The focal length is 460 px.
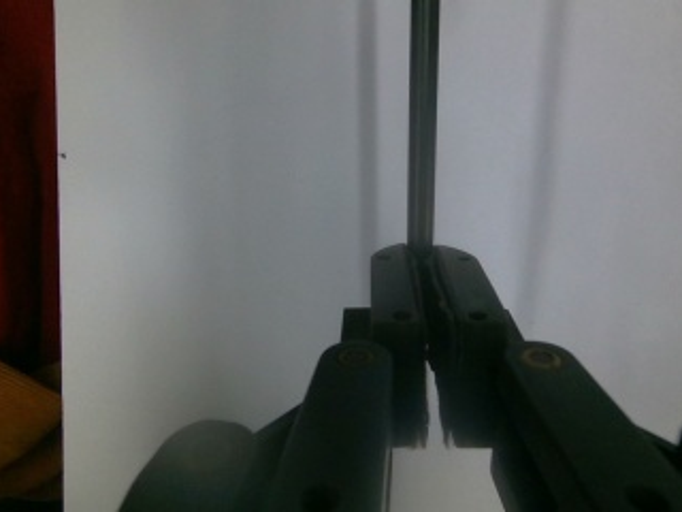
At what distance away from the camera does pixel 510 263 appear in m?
0.16

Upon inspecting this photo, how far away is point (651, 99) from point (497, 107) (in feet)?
0.17

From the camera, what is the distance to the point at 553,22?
14.7 cm

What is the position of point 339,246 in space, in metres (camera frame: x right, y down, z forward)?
(0.000, -0.003, 0.169)

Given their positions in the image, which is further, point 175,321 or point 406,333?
point 175,321

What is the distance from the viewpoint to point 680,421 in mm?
158

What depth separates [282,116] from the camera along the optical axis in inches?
6.50

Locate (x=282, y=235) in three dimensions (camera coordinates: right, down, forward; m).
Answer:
(-0.021, -0.007, 0.171)

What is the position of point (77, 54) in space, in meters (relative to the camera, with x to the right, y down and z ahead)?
(-0.094, -0.072, 0.173)

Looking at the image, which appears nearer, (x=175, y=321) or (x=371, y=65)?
(x=371, y=65)

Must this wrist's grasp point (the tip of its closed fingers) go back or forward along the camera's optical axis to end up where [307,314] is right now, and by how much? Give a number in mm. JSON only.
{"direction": "forward", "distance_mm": 63}

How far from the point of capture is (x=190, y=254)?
6.99 inches

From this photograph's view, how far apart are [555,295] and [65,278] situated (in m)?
0.18

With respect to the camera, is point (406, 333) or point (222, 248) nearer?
point (406, 333)

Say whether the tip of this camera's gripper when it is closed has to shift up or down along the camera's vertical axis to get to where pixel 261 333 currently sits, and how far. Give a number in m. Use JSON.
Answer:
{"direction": "down", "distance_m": 0.023}

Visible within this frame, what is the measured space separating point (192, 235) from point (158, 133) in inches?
1.52

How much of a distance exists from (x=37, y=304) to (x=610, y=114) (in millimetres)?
274

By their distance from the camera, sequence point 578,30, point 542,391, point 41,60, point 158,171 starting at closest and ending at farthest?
1. point 542,391
2. point 578,30
3. point 158,171
4. point 41,60

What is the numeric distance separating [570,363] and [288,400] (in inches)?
5.24

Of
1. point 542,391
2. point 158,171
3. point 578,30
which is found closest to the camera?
point 542,391

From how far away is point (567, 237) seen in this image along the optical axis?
0.16 meters

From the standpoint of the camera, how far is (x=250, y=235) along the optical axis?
173mm

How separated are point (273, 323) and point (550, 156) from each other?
0.381 ft

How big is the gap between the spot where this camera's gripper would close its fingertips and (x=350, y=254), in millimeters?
59

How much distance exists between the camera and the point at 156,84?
0.558ft

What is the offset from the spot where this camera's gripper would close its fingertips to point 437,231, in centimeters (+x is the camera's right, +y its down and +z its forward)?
(1.7, -1.5, 5.1)

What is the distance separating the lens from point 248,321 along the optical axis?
178mm
